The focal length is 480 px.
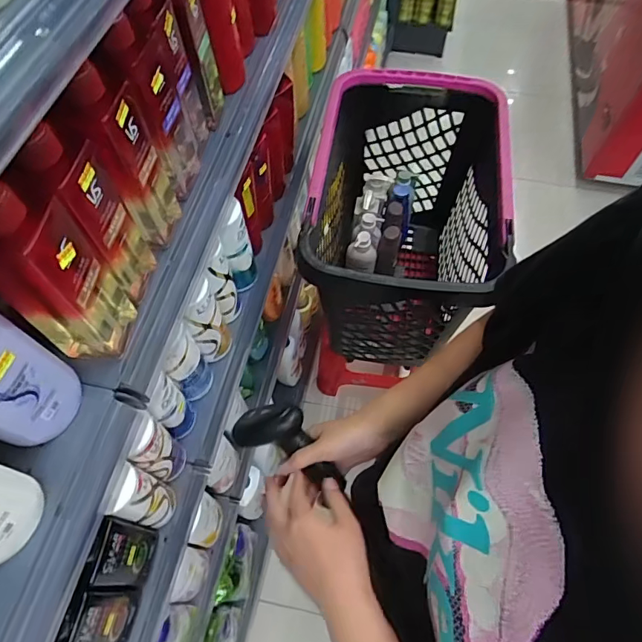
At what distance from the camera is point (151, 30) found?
1.513 feet

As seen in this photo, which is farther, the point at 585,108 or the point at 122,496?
the point at 585,108

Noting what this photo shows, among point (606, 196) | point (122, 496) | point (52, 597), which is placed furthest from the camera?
point (606, 196)

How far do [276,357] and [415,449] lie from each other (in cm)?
96.8

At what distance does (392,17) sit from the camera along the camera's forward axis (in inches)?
95.51

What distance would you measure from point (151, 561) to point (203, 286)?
399 mm

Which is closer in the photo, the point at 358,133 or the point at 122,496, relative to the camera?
the point at 122,496

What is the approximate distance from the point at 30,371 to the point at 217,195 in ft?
1.359

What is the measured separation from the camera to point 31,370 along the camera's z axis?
1.238 feet

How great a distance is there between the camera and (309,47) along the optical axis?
1.081 m

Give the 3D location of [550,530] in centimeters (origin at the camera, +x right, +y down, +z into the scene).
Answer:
(14.3, 13.1, 29.7)

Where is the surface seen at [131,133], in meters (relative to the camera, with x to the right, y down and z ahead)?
(-0.174, -0.172, 0.438)

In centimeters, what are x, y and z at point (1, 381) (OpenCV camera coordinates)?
(-23.7, 4.5, 35.2)

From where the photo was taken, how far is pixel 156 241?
53.8cm

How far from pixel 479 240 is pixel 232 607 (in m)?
1.009

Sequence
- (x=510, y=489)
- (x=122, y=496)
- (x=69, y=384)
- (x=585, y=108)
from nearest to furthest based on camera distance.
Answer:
(x=510, y=489), (x=69, y=384), (x=122, y=496), (x=585, y=108)

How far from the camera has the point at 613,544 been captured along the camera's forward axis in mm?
260

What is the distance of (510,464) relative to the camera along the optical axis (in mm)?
324

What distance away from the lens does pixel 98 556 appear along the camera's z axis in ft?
1.798

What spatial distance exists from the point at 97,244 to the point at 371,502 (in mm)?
473

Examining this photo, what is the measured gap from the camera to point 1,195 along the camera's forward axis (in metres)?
0.324

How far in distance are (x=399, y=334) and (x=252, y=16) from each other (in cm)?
62.6

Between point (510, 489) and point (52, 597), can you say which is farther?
point (52, 597)
